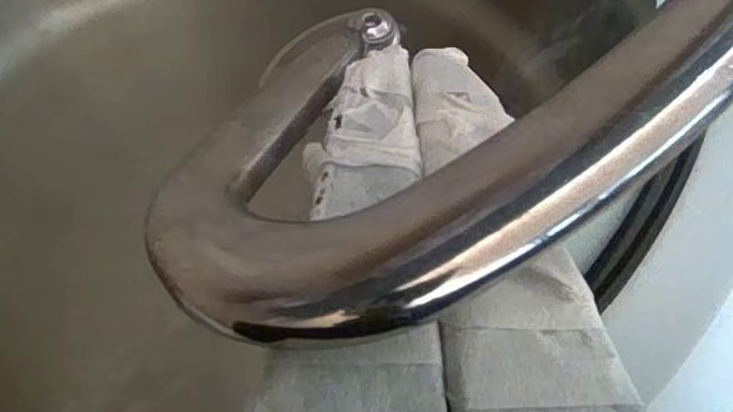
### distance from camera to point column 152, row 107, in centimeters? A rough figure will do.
35 centimeters

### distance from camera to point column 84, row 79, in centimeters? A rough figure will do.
35 centimeters

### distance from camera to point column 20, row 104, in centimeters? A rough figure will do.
34 centimeters

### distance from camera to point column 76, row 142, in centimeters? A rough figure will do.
34 centimeters

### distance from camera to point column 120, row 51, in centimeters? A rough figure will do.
35 centimeters

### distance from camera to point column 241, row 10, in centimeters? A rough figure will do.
35 centimeters

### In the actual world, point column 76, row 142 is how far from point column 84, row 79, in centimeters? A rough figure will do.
3 centimeters

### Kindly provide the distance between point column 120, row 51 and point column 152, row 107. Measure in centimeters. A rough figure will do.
3 centimeters

